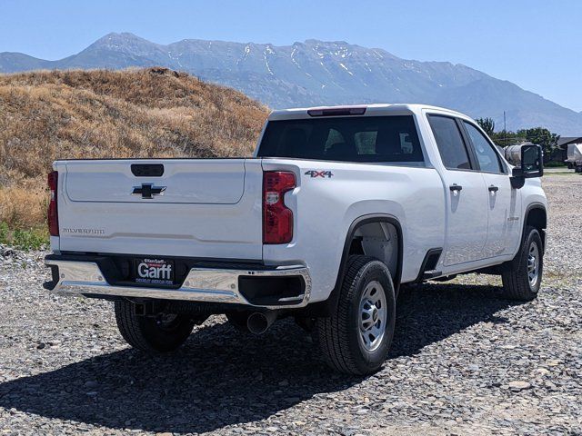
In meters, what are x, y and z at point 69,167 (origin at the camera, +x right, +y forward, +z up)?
(-1.57, 5.78, 0.36)

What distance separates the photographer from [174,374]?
20.5 ft

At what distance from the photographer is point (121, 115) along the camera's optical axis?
128ft

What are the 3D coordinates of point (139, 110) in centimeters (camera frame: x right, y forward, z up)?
(-761, 4088, 542)

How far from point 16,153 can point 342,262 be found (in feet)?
85.2

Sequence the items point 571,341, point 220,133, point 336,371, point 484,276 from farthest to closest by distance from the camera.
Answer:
point 220,133 → point 484,276 → point 571,341 → point 336,371

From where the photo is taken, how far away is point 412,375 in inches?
240

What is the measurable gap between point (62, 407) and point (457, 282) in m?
6.72

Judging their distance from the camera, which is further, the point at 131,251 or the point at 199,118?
the point at 199,118

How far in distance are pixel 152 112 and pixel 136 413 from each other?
36.8m

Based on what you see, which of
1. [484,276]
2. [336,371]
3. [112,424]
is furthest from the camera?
[484,276]

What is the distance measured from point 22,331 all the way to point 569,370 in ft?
16.0

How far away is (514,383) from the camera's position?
5824 mm

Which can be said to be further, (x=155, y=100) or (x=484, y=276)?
(x=155, y=100)

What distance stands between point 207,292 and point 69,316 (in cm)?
371

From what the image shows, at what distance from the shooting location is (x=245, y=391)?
5750mm

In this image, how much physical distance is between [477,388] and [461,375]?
0.35 metres

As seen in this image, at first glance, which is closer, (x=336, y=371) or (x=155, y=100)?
(x=336, y=371)

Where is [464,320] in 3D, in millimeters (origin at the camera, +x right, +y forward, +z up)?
(1754, 8234, -1036)

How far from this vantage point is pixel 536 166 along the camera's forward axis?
873 centimetres

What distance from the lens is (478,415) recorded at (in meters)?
5.11

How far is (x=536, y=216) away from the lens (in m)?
9.62

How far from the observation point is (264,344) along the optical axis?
7.25 m
